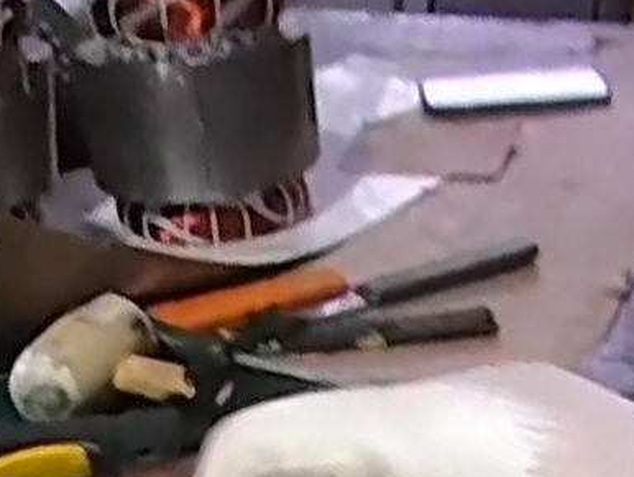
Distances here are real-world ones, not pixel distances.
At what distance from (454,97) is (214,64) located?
1.390ft

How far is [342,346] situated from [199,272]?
0.090 m

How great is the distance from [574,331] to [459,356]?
76 millimetres

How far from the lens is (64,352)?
1.873 ft

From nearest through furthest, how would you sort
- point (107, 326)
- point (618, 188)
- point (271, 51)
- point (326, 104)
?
point (107, 326) → point (271, 51) → point (618, 188) → point (326, 104)

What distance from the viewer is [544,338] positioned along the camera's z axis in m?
0.718

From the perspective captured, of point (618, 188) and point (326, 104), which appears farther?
point (326, 104)

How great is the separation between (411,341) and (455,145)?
1.168 ft

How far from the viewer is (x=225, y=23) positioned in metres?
0.810

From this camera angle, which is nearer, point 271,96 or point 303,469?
point 303,469

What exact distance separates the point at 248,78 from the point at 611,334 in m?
0.277

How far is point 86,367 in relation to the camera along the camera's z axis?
1.869 ft

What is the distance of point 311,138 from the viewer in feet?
2.828

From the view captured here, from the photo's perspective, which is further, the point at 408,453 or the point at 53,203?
the point at 53,203

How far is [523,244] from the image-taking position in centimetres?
81.9

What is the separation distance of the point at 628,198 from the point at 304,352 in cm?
32.3

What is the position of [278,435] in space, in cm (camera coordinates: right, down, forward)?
(-0.6, 3.0, 19.4)

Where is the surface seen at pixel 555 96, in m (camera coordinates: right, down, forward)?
(0.204, -0.121, 1.133)

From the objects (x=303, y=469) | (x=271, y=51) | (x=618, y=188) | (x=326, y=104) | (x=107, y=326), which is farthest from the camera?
(x=326, y=104)

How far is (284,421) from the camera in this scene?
196mm

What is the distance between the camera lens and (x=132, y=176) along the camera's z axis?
0.855 m

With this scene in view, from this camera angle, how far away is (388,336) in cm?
68.4

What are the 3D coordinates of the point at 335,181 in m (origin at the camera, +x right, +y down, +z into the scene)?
(0.013, -0.041, 0.948)
